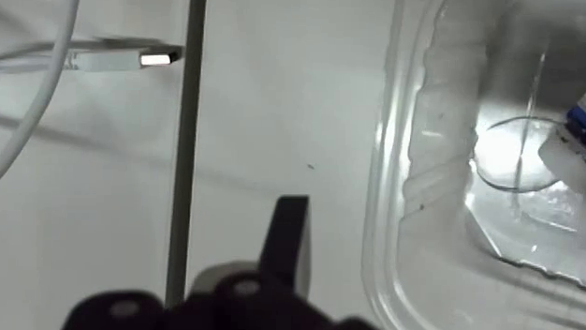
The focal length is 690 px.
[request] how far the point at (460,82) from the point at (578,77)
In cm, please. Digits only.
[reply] 4.3
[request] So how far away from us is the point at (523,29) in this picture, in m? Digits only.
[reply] 0.239
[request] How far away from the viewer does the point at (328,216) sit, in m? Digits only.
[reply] 0.294
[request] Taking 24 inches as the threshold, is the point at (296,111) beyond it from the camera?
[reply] no
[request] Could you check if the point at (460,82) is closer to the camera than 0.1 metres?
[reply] no
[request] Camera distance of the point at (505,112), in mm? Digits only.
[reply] 249
